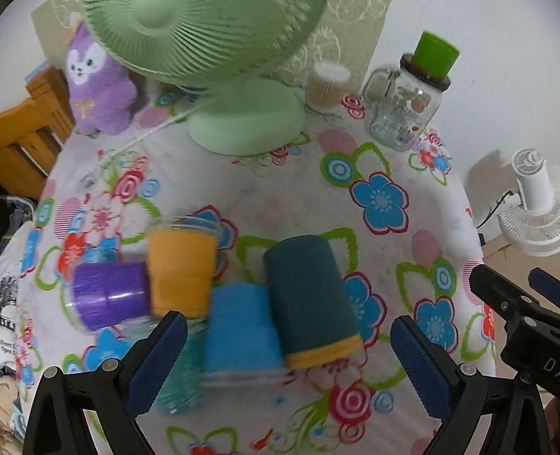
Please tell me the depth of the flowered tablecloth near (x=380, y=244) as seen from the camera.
Around 27.0 cm.
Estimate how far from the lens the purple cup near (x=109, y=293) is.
I'd estimate 17.0 cm.
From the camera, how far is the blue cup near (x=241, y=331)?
Roughly 17.0 cm.
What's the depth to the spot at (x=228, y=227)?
The camera is 26.5 cm from the spot at (x=228, y=227).
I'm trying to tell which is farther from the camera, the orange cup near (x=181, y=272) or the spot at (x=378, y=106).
The spot at (x=378, y=106), it's more distant.
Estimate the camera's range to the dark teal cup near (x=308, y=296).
Roughly 19.0 cm.
